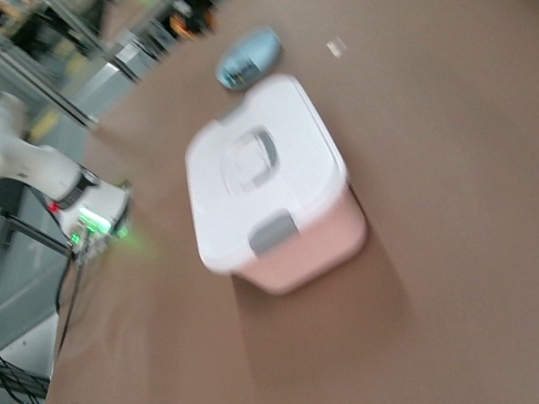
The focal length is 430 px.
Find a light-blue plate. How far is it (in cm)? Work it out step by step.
Location: (247, 55)
Edge pixels: (223, 85), (277, 35)
Size in pixels = sqrt((277 - 223)^2 + (85 - 35)^2) = 74 px
Physical size ≈ 18.2 cm
Distance from the camera = focal length * physical size / size in pixels = 430 * 18.2 / 74 = 105.8 cm
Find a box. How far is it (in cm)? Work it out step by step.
Location: (269, 183)
Edge pixels: (195, 230), (339, 150)
Size in pixels = sqrt((339 - 195)^2 + (230 - 150)^2) = 165 px
Physical size ≈ 23.4 cm
Distance from the camera = focal length * physical size / size in pixels = 430 * 23.4 / 165 = 61.0 cm
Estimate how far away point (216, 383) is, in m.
0.685
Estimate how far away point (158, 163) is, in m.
1.158
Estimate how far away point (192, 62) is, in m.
1.343
